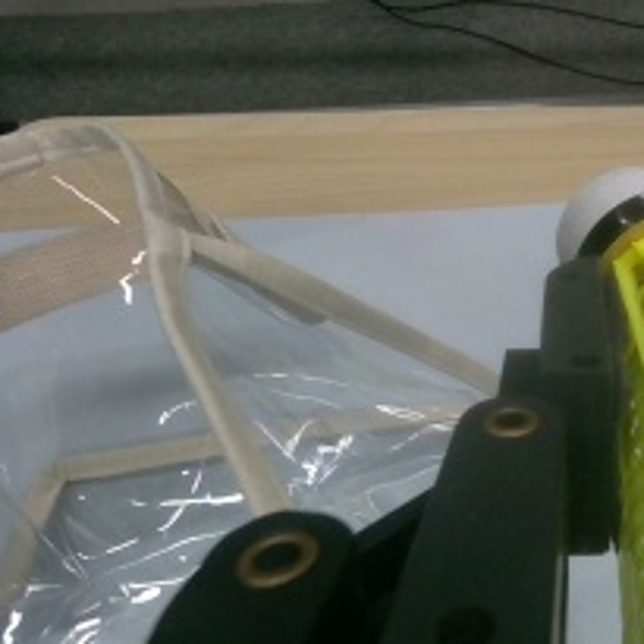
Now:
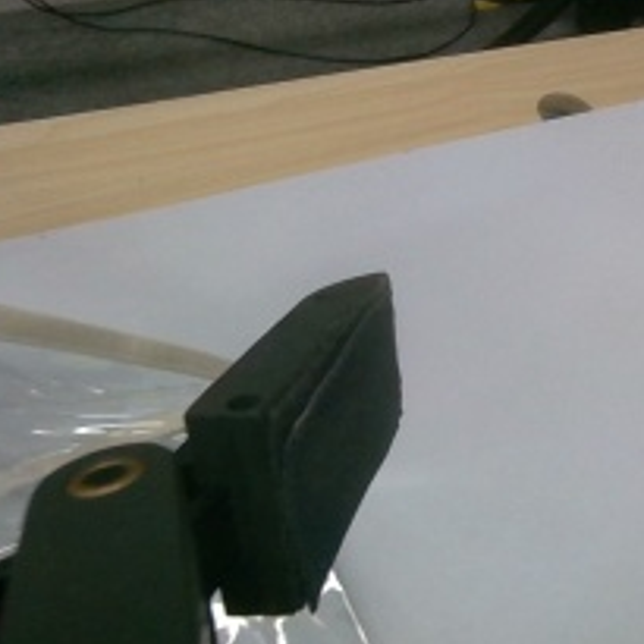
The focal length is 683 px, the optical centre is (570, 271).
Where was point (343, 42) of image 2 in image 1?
[608, 60]
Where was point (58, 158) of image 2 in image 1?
[383, 148]
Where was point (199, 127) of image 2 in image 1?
[497, 139]
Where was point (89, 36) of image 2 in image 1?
[399, 27]
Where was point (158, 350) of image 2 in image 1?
[450, 354]
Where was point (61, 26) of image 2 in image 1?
[380, 16]
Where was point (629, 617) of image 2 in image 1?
out of view
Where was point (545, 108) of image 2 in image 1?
out of view
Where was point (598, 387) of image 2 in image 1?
out of view
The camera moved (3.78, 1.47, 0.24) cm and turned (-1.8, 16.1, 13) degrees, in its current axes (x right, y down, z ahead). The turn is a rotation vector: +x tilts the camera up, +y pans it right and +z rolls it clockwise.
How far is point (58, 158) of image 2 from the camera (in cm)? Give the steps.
In image 1: (383, 148)
Lens distortion: too large to triangulate
Estimated depth ≈ 38.9 cm
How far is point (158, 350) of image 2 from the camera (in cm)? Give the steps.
In image 1: (450, 354)
Lens distortion: small
Without the rotation = (450, 354) rotated by (1.8, -16.1, -13) degrees = (261, 389)
Shift in x = 261 − 158 = 103 px
Pixels from centre = 261 − 570 = -309 px
Depth = (focal length × move right − pixels from centre × move ahead) ÷ shift = (683 × 3.78 − (-309) × 0.24) ÷ 103 = (2581.74 − (-74.16)) ÷ 103 = 2655.9 ÷ 103 = 25.8 cm
